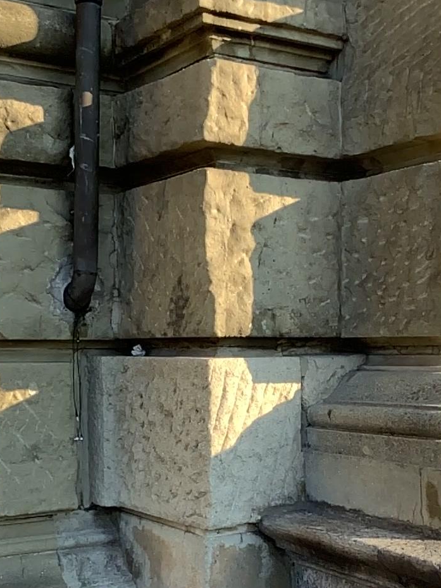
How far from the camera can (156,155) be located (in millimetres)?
2740

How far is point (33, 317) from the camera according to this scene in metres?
2.92

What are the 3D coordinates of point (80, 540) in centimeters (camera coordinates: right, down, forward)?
(-41, 72, 293)

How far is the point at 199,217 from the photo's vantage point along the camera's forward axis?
2651mm

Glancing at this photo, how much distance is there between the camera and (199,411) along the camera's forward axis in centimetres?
266

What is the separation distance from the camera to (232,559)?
2.65 meters

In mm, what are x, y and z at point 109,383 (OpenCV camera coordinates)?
(-329, 266, 2987)

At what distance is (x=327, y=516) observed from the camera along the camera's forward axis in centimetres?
259

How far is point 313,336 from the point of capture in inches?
108

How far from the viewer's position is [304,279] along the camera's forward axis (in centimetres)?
280

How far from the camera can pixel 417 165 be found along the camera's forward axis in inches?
104

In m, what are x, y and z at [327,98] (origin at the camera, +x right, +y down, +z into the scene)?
(0.30, -0.55, 2.88)
